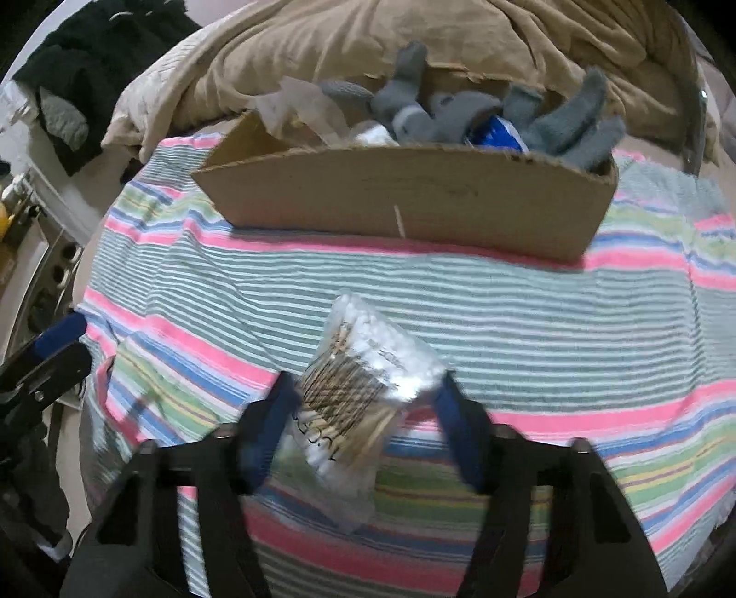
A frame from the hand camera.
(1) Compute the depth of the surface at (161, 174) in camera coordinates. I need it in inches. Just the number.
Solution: 12
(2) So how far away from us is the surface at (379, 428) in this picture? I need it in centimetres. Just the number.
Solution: 10
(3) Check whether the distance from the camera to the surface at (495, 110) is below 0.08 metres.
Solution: no
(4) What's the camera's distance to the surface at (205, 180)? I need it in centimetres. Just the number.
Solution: 16
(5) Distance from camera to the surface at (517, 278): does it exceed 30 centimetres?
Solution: no
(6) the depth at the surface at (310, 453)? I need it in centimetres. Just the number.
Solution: 10
